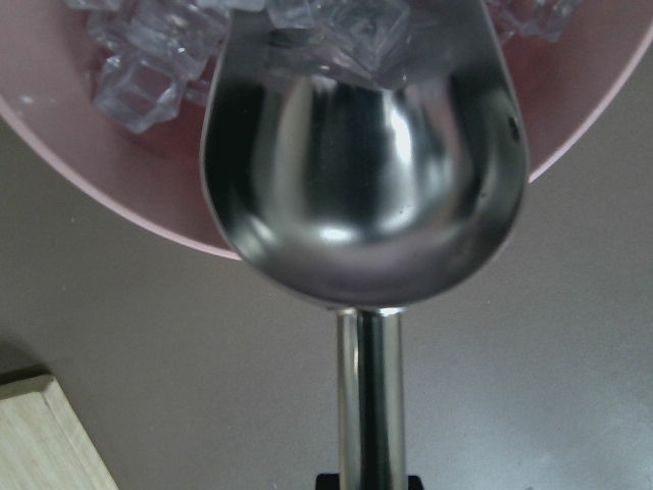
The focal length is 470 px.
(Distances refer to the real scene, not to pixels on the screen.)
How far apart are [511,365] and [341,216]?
0.236 meters

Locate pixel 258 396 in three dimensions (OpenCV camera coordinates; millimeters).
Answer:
(-43, 94, 291)

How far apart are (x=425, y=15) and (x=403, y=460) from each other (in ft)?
0.398

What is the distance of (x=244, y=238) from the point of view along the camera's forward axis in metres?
0.135

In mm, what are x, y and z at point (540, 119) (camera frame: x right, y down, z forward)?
(74, -43, 165)

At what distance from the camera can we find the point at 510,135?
138 mm

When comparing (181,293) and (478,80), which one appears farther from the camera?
(181,293)

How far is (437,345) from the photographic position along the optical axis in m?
0.296

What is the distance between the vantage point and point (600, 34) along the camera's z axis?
153mm

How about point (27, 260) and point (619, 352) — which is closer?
point (27, 260)

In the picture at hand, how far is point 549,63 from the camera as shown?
168mm

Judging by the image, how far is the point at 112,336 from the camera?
0.261 meters

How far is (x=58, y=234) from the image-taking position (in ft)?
0.773

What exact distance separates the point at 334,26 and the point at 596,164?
199mm

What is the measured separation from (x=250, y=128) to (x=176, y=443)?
235 mm

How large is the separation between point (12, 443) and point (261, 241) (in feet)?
0.744

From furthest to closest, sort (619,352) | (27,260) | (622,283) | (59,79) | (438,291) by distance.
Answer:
1. (619,352)
2. (622,283)
3. (27,260)
4. (59,79)
5. (438,291)

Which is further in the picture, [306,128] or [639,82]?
[639,82]

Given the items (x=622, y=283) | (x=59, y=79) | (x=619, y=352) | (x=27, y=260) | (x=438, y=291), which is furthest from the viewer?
(x=619, y=352)

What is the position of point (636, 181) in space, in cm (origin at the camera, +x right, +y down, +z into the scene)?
(17.9, -3.6, 27.3)

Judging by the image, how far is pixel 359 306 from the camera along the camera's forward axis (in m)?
0.118

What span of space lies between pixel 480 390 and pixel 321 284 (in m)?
0.234

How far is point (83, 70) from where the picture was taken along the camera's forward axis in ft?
0.517
